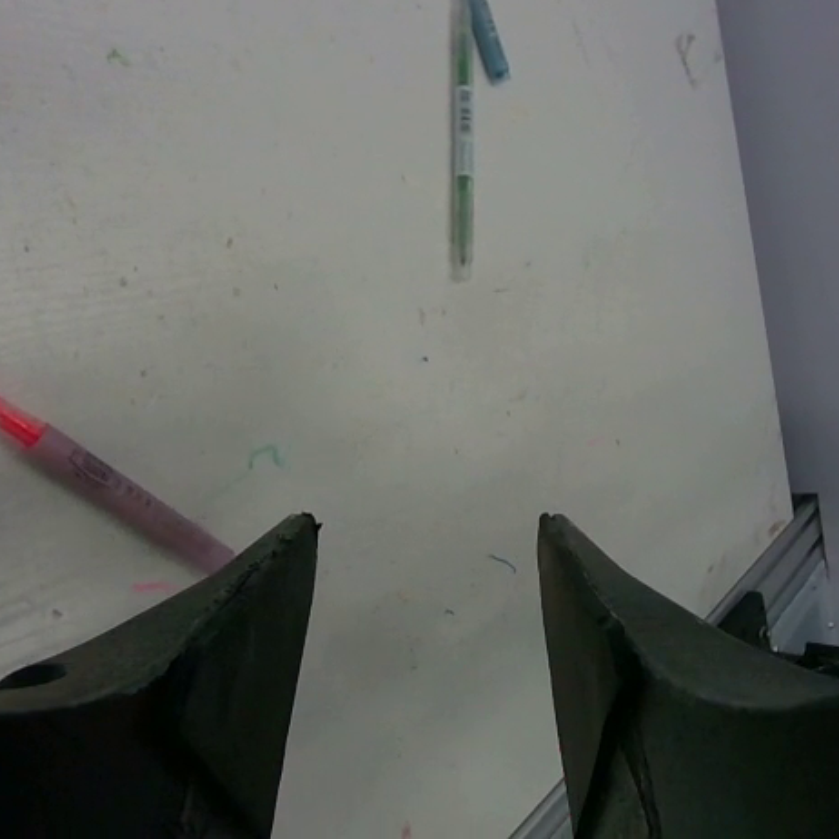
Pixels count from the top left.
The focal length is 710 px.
The depth at the pink highlighter pen seen at (53, 449) is 8.2 inches.
The approach depth from the fingertips to the blue pen seen at (493, 59) is about 12.3 inches.
Relative to the end effector, the blue pen seen at (493, 59) falls on the right.
